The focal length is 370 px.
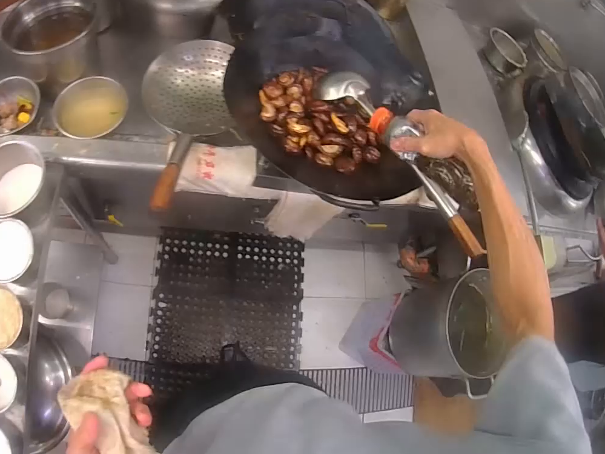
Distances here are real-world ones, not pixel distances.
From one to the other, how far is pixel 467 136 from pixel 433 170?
9.3 centimetres

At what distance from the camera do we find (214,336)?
1310 mm

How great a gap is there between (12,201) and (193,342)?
0.889 m

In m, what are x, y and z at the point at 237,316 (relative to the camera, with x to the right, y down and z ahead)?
(-0.236, 0.338, 1.366)

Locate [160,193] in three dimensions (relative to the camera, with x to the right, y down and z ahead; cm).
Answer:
(-24.6, -5.8, 61.3)

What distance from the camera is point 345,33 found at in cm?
79.2

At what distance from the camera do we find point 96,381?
0.294 m

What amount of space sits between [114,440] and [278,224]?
68.4 centimetres

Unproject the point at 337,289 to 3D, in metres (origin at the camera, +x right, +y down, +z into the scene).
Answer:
(0.146, 0.254, 1.514)

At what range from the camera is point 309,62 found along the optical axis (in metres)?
0.770

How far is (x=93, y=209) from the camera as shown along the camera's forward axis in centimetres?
90.5

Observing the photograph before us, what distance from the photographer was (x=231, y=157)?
73.1 cm

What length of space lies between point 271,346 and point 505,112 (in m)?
1.200

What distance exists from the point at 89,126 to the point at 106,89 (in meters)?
0.100

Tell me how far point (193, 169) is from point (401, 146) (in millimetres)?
415

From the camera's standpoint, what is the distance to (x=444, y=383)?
4.474ft

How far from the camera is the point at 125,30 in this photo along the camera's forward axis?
0.872m

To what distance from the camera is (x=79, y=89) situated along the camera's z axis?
0.698 meters
